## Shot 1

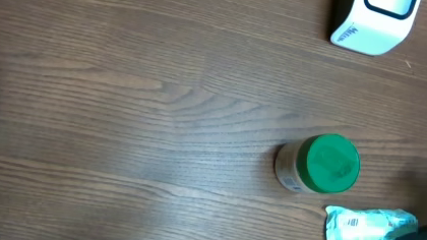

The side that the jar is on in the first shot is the right.
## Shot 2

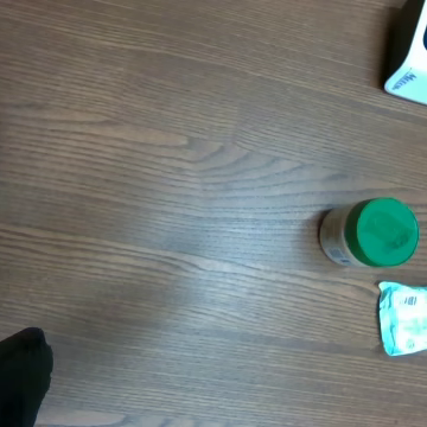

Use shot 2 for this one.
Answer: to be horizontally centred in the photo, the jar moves left.
